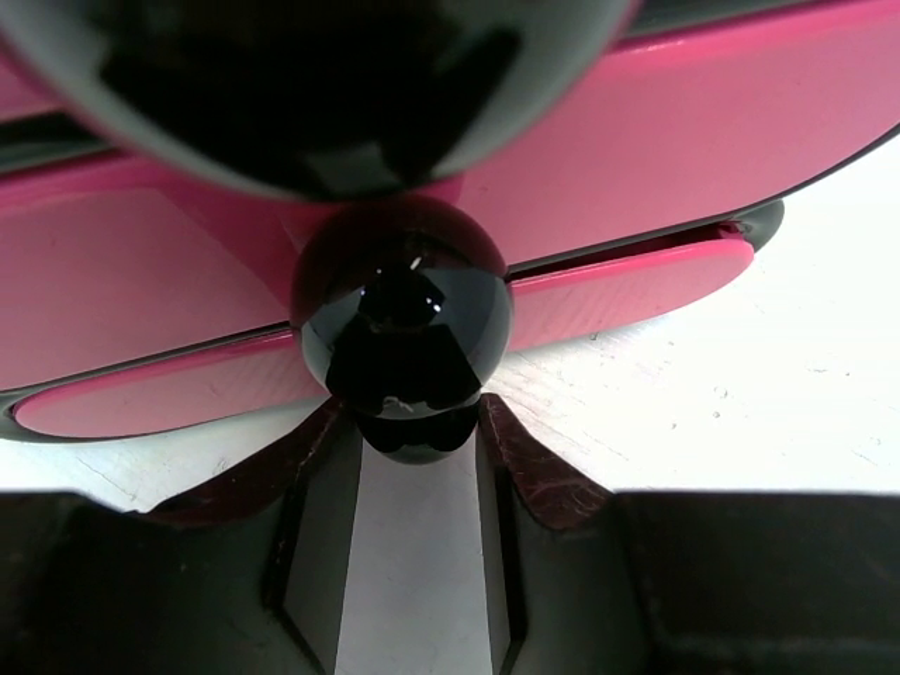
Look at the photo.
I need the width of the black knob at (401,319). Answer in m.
~0.031 meters
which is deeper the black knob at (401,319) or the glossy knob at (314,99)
the black knob
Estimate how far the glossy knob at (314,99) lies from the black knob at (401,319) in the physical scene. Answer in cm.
~3.0 centimeters
